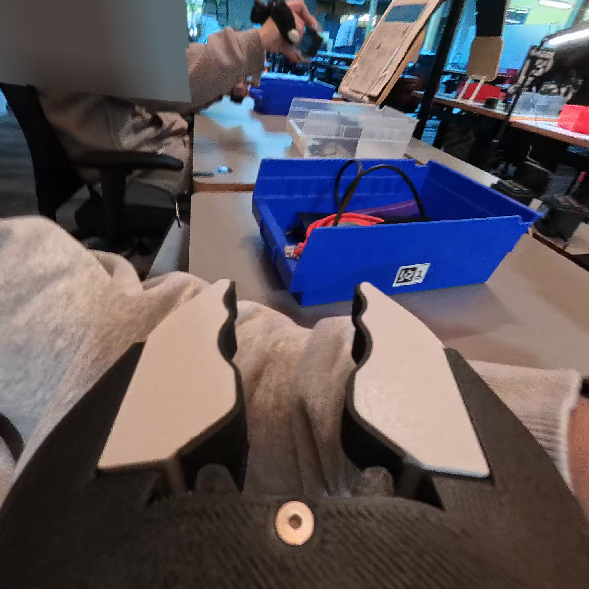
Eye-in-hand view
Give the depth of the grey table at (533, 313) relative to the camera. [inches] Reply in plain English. The range from the camera to the grey table at (533, 313) is 15.2 inches.
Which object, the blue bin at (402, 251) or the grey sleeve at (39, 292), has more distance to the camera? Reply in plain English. From the camera's viewpoint, the farther of the blue bin at (402, 251) and the grey sleeve at (39, 292) is the blue bin.
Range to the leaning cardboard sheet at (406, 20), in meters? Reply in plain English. The depth of the leaning cardboard sheet at (406, 20) is 1.008 meters.
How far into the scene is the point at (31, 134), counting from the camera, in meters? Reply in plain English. The distance from the camera to the point at (31, 134) is 0.765 meters.
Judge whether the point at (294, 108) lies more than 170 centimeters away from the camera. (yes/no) no
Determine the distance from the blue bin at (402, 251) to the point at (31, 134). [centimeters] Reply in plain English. The blue bin at (402, 251) and the point at (31, 134) are 90.8 centimeters apart.
